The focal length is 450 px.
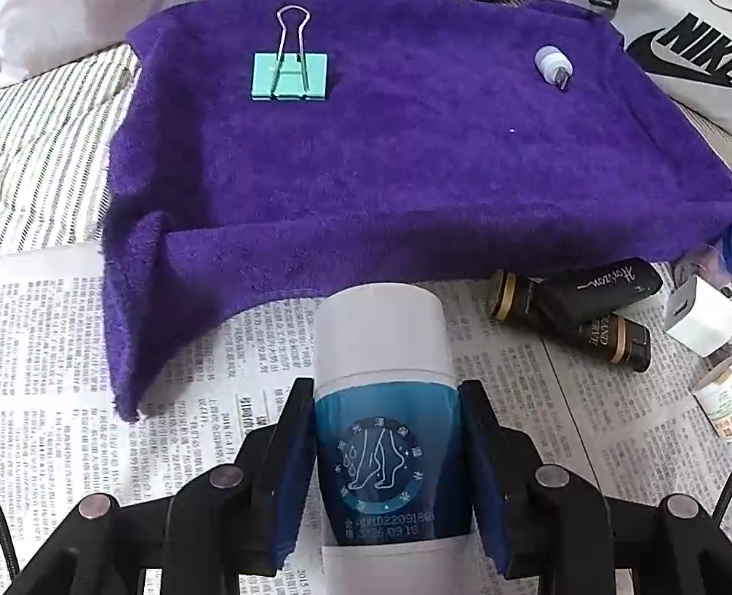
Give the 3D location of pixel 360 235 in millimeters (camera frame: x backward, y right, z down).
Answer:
(-150, -2, -21)

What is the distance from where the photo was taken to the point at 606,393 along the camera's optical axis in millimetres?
164

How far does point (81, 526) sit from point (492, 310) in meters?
0.156

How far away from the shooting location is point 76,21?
0.708 feet

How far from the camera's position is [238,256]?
0.143m

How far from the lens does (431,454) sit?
8.9 cm

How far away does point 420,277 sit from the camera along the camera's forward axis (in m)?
0.177

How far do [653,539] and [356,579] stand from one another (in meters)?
0.061

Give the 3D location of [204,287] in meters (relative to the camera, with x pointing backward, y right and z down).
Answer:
(-0.146, -0.055, -0.003)

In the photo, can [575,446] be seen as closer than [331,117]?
Yes

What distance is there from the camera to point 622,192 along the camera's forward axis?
22.4 centimetres

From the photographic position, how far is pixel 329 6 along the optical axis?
0.250 meters

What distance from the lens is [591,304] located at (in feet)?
0.529

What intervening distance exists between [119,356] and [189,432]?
38 mm

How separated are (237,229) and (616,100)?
296mm

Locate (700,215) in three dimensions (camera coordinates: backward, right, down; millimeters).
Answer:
(-179, 171, -40)

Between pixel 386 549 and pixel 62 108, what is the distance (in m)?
0.304

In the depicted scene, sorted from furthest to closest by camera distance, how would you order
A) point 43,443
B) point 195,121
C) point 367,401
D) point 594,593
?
point 195,121 → point 43,443 → point 367,401 → point 594,593

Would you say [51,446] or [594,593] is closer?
[594,593]

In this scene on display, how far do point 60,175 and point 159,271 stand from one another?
0.441 ft

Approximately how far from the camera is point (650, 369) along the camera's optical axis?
172 millimetres

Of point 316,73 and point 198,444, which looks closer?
point 198,444

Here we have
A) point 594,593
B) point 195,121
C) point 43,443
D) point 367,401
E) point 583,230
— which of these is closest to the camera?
point 594,593
